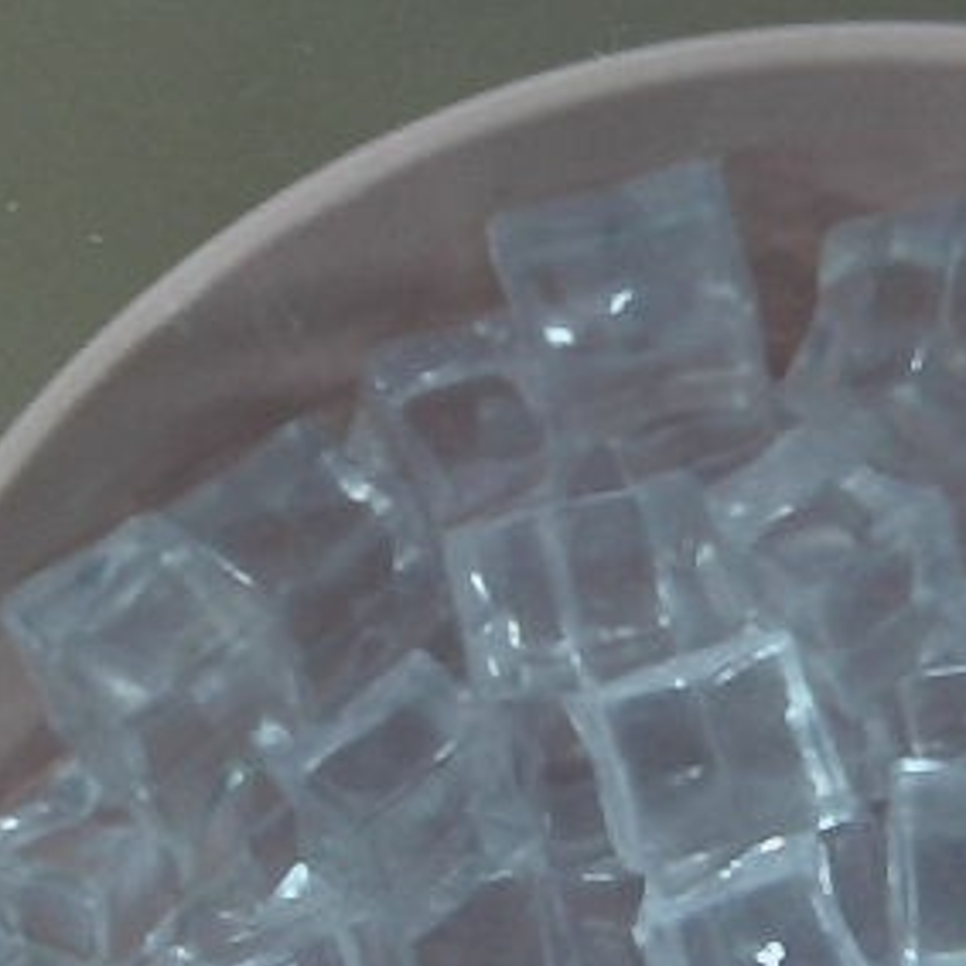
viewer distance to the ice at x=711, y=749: 172 millimeters.
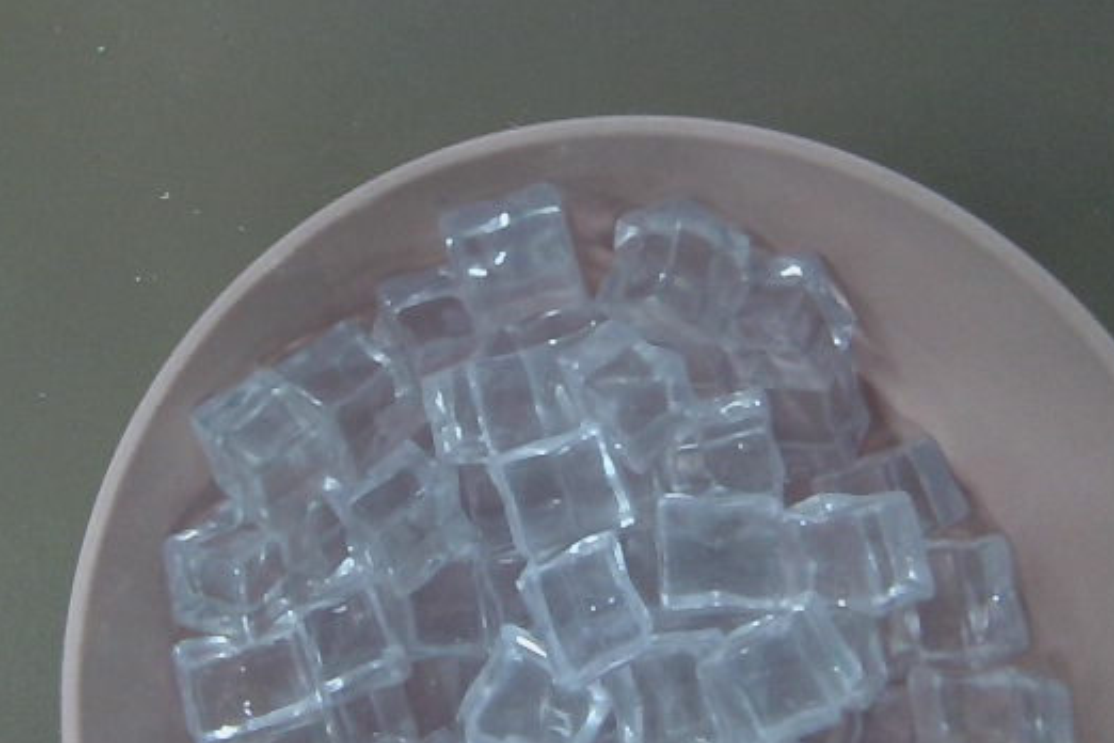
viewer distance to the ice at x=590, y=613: 202 millimeters.
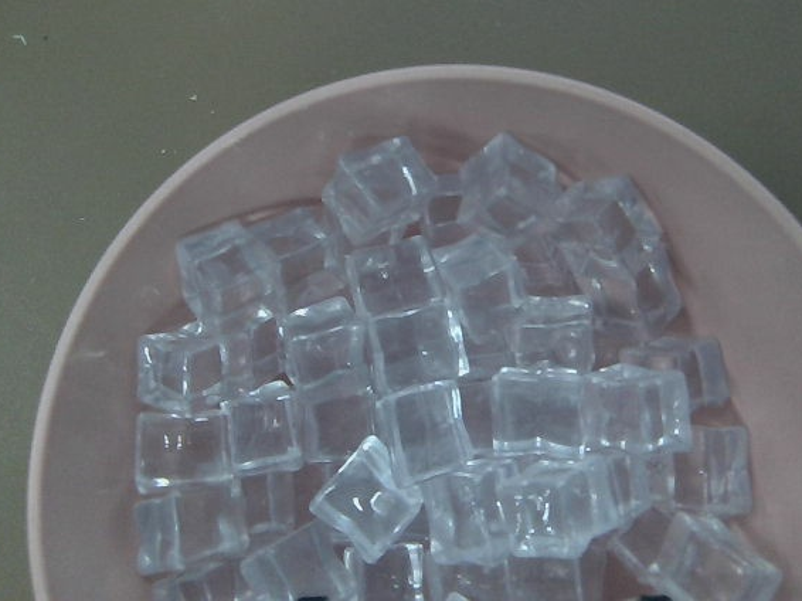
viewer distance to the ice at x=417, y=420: 185 millimeters.
